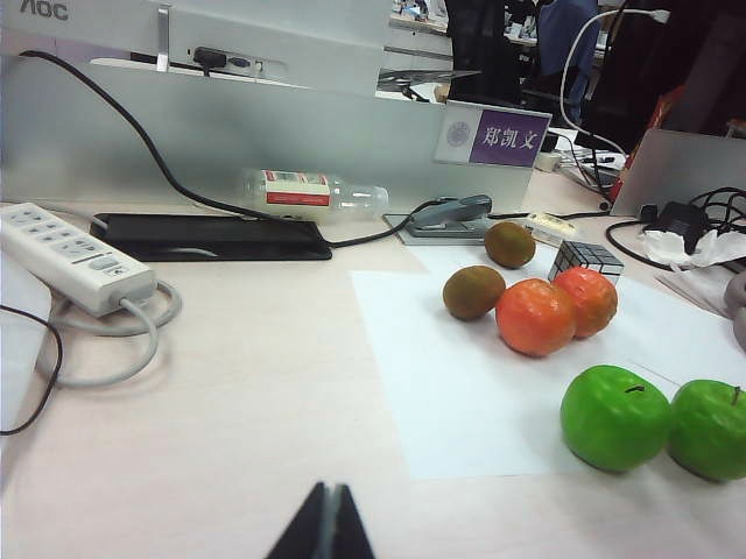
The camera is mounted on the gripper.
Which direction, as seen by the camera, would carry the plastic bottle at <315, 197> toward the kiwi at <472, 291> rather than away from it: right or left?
right
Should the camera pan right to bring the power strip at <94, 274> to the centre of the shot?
no
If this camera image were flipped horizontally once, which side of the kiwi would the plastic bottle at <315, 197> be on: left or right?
right
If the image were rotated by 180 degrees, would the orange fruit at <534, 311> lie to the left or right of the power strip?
left
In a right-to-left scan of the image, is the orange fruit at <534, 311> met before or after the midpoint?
before
